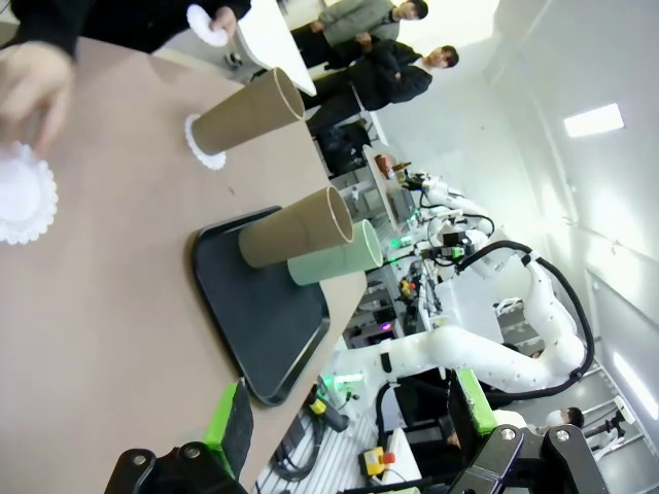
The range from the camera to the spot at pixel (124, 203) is 0.36 m.
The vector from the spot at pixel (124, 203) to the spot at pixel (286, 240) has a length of 0.23 m.
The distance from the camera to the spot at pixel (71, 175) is 0.30 m.
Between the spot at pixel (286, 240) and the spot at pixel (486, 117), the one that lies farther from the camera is the spot at pixel (486, 117).
